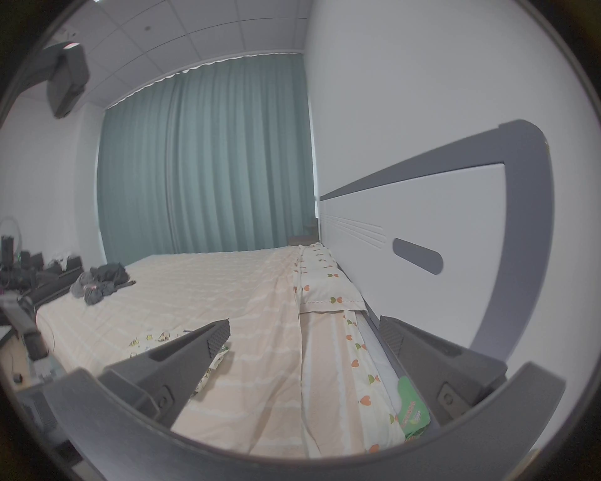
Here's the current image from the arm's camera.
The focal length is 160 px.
From where this photo was taken, how far away is the spot at (158, 278)? Tell me briefly.
Looks like 878 mm.
does the spot at (388, 262) sit closer to the lens than the spot at (439, 179) does
Write 1 for yes and 0 for no.
0
Estimate depth: the spot at (321, 229). Tell me briefly.
Depth: 1527 mm.
Between the spot at (158, 278) and the spot at (388, 262), how far is it? Answer in a sentence.
I'd say 1318 mm.
How far do you reckon the spot at (439, 179) is from the spot at (175, 144)? Tell me briefly.
About 2418 mm.
In this picture, how far from the camera is the spot at (338, 370)? Tell me briefly.
Maybe 315 mm.
